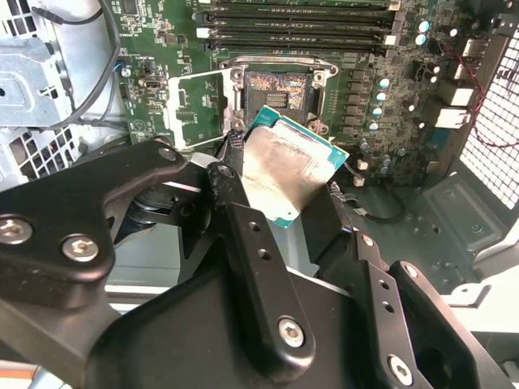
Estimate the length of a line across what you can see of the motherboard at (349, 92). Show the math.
True span ≈ 30.0 cm
Opposite edges: (122, 92), (474, 92)
Span in the image = 474 - 122 = 352 px
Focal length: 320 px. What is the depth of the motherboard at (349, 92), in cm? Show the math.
Distance = focal length · true span / span in the image = 320 · 30.0 / 352 = 27.3 cm
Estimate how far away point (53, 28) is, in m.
0.273
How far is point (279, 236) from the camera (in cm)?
28.0
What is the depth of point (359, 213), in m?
0.313
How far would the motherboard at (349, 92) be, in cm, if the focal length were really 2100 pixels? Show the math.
Distance = focal length · true span / span in the image = 2100 · 30.0 / 352 = 179.0 cm
